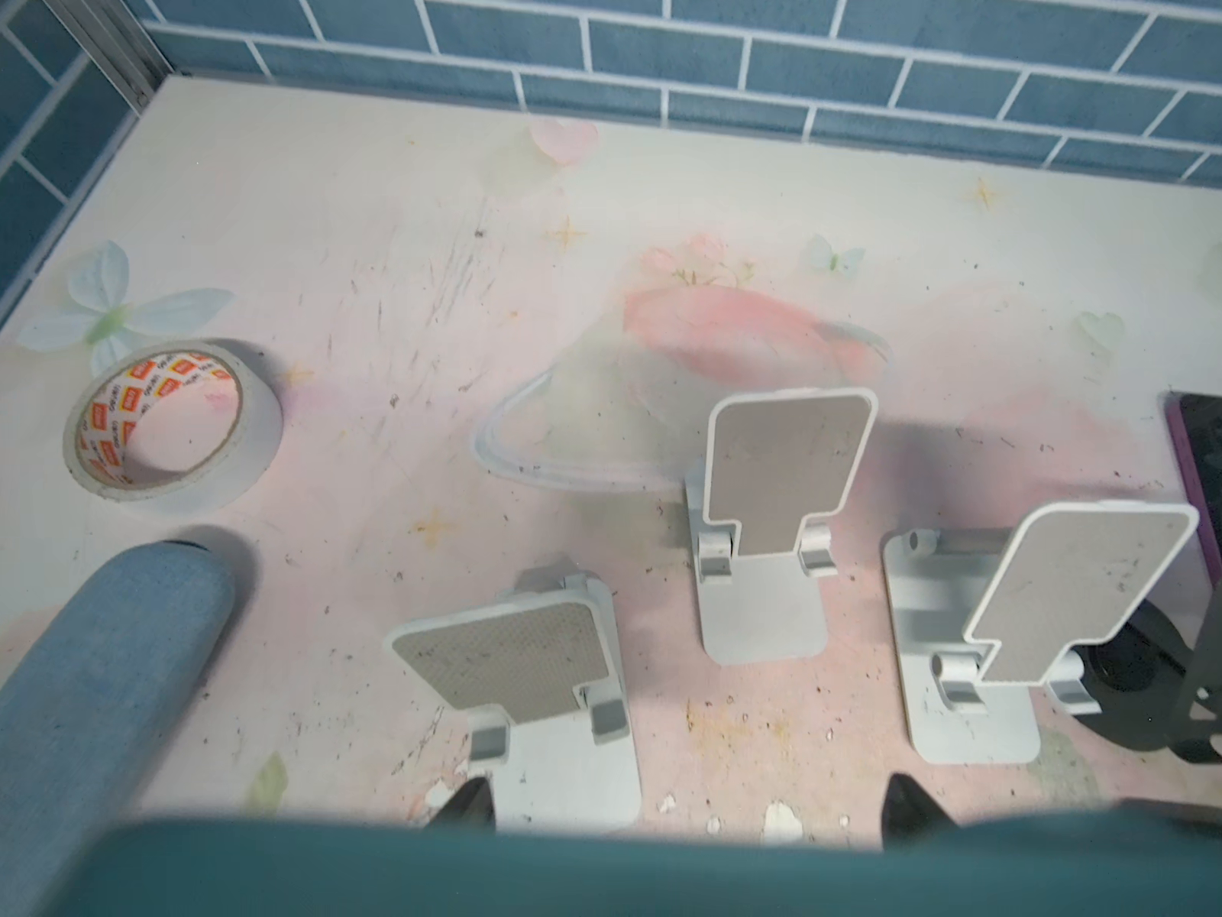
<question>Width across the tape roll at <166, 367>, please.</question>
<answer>9.9 cm.</answer>
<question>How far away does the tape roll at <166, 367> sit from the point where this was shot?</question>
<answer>29.8 cm.</answer>
